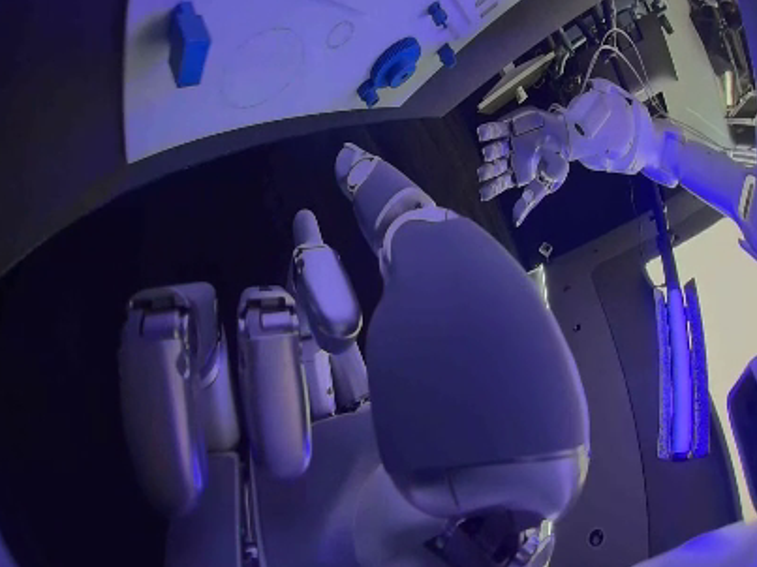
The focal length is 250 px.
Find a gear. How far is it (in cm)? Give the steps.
Position in the image: (391, 64)
Edges: (375, 85), (417, 43)
Apparent size = sqrt((417 - 375)**2 + (85 - 43)**2) = 59 px
Real size ~ 5.8 cm
Distance from the camera = focal length * real size / apparent size = 250 * 5.8 / 59 = 24.6 cm
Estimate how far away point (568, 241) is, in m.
2.374
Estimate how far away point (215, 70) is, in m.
0.115
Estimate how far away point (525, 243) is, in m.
2.601
